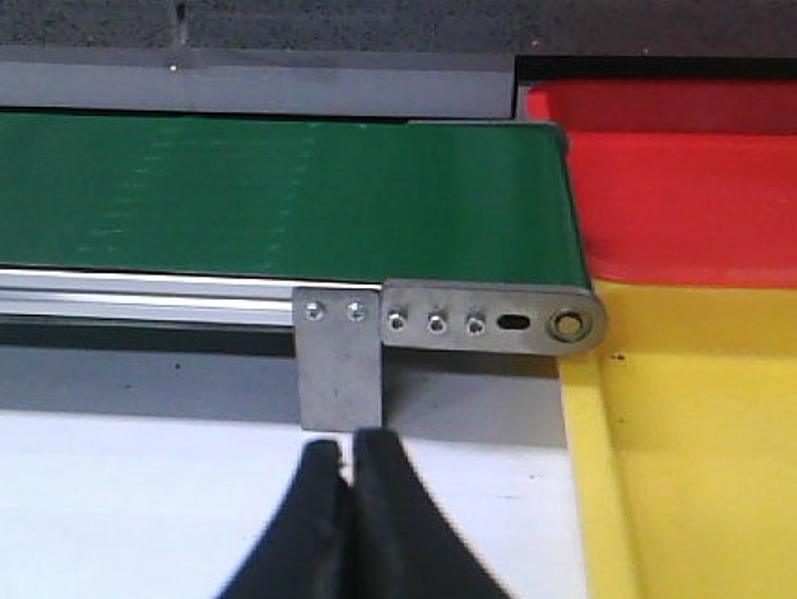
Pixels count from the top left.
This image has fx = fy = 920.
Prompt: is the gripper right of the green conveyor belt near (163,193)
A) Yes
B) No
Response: A)

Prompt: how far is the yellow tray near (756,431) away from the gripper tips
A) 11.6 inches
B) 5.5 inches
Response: A)

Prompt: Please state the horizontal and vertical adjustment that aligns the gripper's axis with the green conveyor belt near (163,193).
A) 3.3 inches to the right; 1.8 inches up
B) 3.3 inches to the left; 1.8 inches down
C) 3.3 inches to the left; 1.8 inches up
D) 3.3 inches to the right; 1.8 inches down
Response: B)

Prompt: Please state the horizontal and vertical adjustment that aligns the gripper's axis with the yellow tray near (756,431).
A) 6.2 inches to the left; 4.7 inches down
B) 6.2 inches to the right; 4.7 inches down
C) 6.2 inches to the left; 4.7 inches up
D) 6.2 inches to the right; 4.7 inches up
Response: B)

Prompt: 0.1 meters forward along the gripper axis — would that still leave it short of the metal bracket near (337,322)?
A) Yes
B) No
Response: A)

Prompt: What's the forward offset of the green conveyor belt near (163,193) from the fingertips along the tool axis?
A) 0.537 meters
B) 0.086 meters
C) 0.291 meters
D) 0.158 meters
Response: C)

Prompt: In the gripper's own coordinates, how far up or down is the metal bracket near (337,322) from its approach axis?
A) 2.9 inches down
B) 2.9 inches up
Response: A)

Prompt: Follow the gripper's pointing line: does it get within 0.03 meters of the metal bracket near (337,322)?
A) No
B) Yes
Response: A)

